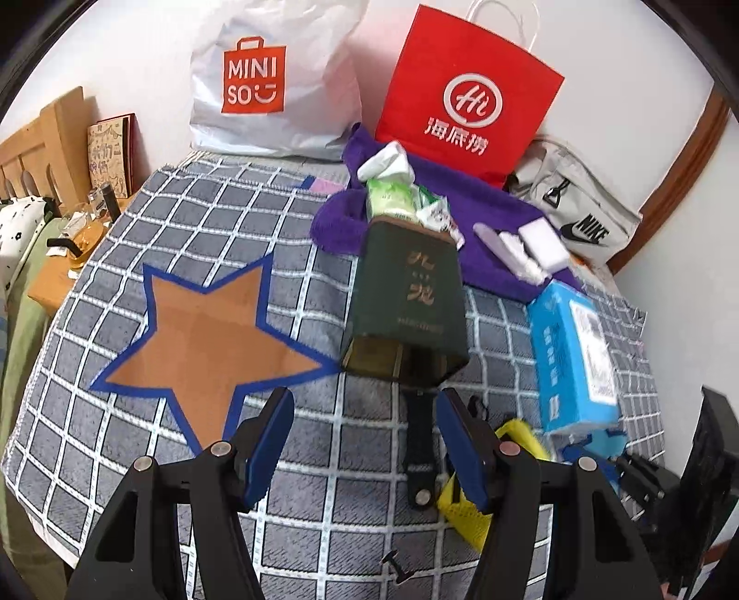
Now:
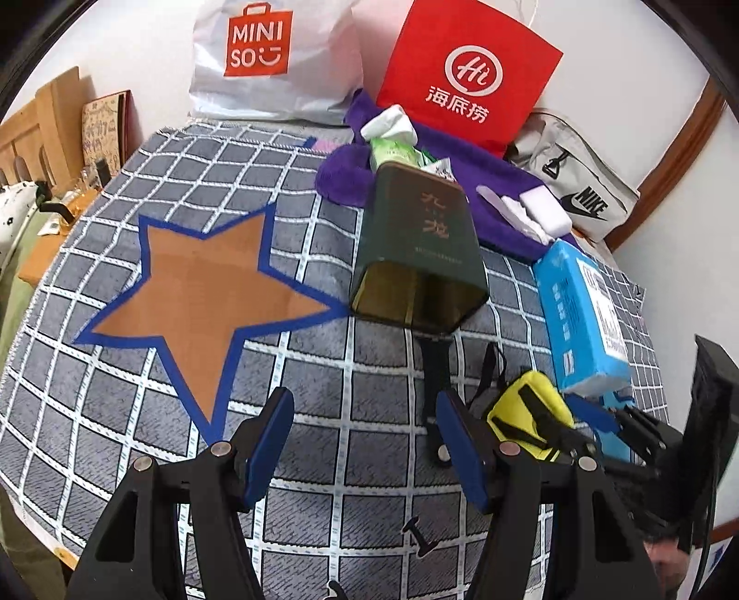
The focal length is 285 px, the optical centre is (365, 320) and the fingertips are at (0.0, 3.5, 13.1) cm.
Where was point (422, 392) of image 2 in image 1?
[405, 442]
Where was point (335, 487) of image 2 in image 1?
[323, 524]
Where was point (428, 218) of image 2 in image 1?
[414, 283]
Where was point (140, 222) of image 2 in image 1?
[145, 271]
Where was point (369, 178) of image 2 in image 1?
[363, 229]
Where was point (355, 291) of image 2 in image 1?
[345, 351]
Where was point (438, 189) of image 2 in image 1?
[427, 245]
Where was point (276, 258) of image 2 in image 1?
[273, 315]
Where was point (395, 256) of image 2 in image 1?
[378, 329]
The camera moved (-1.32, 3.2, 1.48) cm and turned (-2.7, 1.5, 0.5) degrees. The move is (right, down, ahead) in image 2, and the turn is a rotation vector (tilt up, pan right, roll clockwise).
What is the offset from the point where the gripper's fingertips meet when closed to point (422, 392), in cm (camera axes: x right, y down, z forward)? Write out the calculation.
Match in image 1: (405, 442)
Lens distortion: too large to triangulate
Depth: about 18.1 cm
Right of the camera: about 3.8 cm
Down from the camera: about 4.7 cm
From the fingertips = (right, down, depth) - fingertips = (3.8, 4.7, 18.1) - (0.0, 3.5, 13.1) = (3.8, 1.2, 5.0) cm
Between the fingers? no
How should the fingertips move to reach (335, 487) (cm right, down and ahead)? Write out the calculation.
Match in image 1: (323, 524)
Lens distortion: too large to triangulate
Depth: about 13.9 cm
Right of the camera: about -1.7 cm
Down from the camera: about 9.3 cm
From the fingertips = (right, down, depth) - fingertips = (-1.7, 9.3, 13.9) - (0.0, 3.5, 13.1) = (-1.7, 5.8, 0.8) cm
Between the fingers? no
